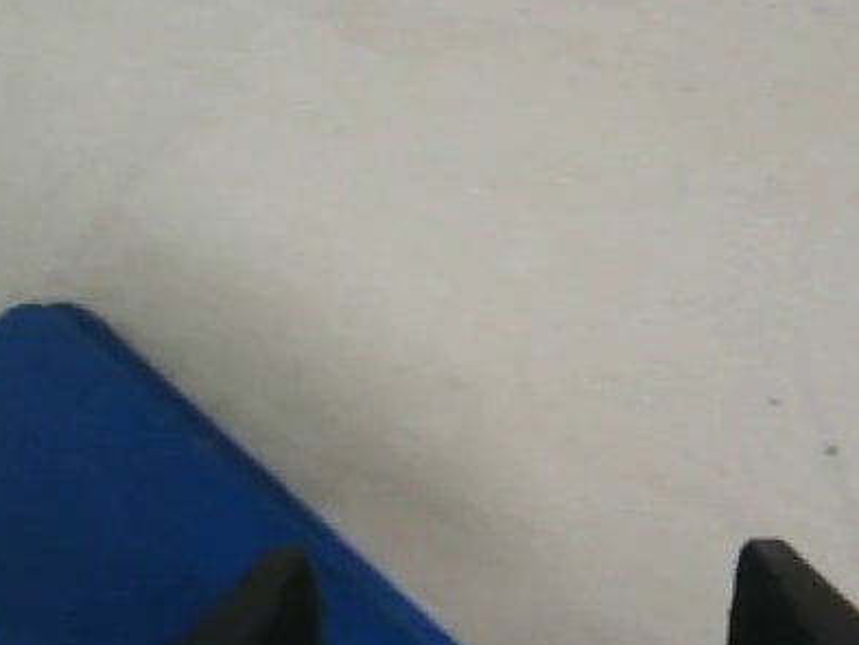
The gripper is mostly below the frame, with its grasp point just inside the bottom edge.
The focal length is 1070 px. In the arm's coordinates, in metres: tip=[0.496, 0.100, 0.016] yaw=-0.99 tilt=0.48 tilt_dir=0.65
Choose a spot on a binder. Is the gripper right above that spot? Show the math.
Binder: at (31, 554)
Going straight down, the gripper lands at: (525, 594)
Error right in the picture ≈ -0.062 m
Error up in the picture ≈ 0.004 m
Picture right, in the arm's axes = (cos(yaw), sin(yaw)) = (cos(-0.99), sin(-0.99)) = (0.549, -0.836)
Picture up, in the arm's axes = (-sin(yaw), cos(yaw)) = (0.836, 0.549)
Move = error right × picture right + error up × picture up = -0.062 × (0.549, -0.836) + 0.004 × (0.836, 0.549) = (-0.031, 0.054) m
New position = tip + move = (0.496, 0.100) + (-0.031, 0.054) = (0.465, 0.154) m
Distance to move = √((-0.031)² + 0.054²) = 0.062 m
Lined up (within 0.02 m)? 0.062 ≥ 0.02, so no
